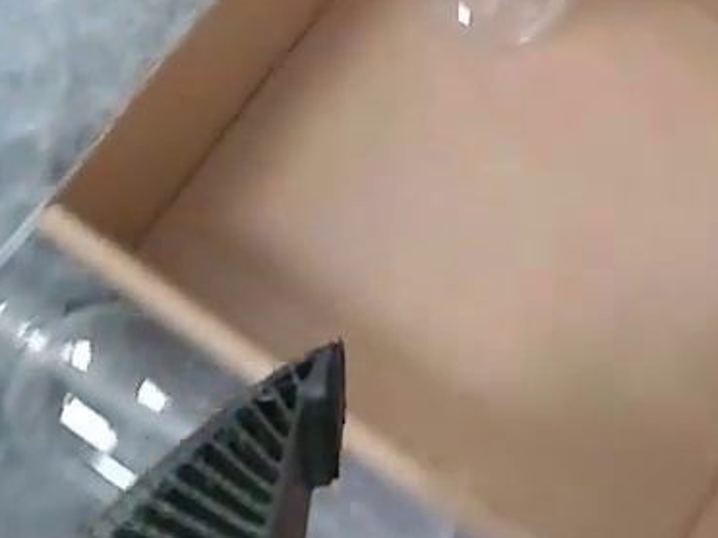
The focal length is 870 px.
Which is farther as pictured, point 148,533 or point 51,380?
point 51,380

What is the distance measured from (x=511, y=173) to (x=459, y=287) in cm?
3.6

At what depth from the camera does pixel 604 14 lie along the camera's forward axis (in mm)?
256

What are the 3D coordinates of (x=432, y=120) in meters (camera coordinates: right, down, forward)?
(0.021, -0.042, 0.246)

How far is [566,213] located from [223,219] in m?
0.094

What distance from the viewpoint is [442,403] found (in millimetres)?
229

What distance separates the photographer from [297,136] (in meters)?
0.245

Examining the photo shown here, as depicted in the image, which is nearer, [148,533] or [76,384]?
[148,533]

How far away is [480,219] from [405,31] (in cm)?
6.3

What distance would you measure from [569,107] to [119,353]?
139 millimetres

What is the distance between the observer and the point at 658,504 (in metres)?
0.220

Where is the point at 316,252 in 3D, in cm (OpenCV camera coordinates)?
(-1.1, -0.4, 23.9)

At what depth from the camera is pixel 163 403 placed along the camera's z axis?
0.222 m

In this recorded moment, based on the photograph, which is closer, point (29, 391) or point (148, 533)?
point (148, 533)

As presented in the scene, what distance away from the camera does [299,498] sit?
115mm

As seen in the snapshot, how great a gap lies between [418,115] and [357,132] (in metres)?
0.018

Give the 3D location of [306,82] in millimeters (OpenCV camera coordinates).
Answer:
(-15, -53, 250)

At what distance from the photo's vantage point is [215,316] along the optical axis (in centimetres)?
23.8

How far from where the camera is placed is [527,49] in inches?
9.93

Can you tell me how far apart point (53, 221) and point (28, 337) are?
4.7 cm

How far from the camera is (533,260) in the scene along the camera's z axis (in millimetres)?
233
